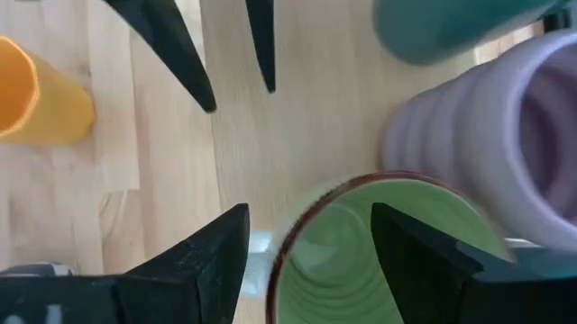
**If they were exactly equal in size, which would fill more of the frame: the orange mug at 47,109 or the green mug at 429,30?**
the green mug

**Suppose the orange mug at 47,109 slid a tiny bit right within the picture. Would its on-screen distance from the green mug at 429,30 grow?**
no

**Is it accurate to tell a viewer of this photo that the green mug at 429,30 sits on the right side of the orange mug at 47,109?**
yes

